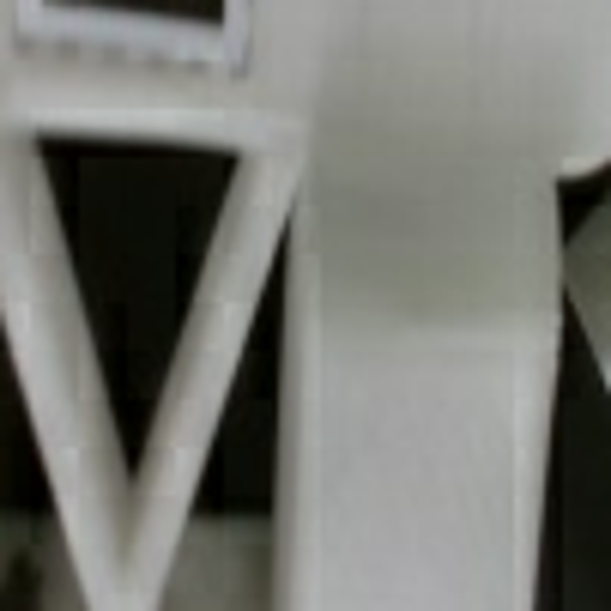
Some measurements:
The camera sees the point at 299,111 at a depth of 12 cm.
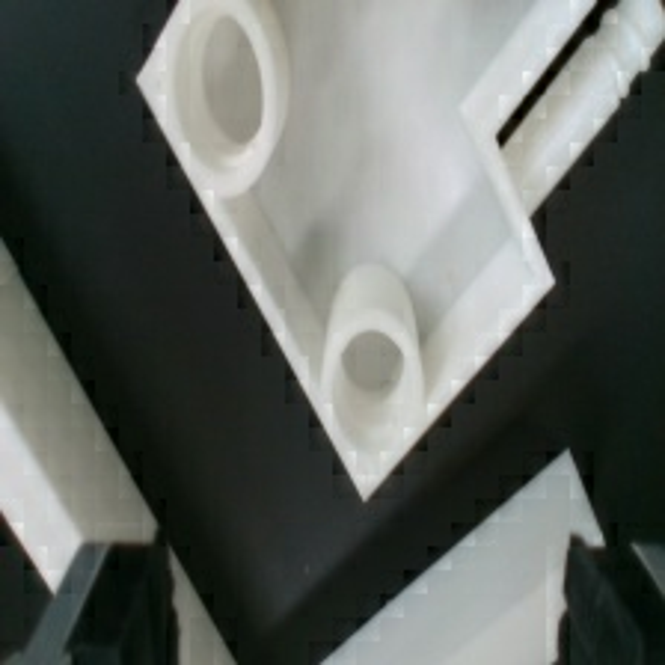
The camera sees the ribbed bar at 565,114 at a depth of 14 cm.
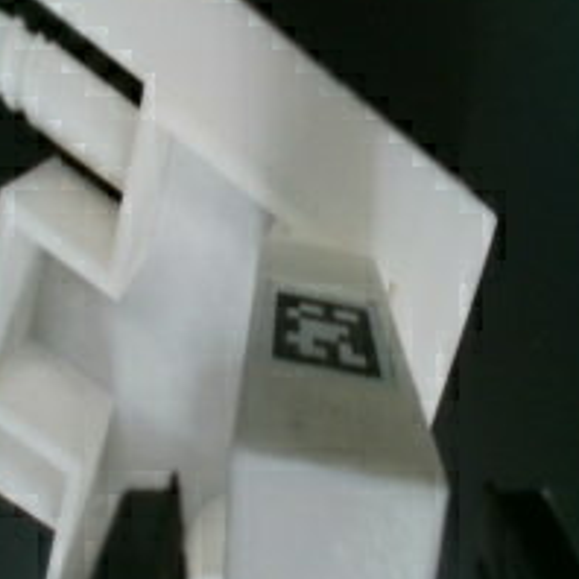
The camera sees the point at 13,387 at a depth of 15 cm.
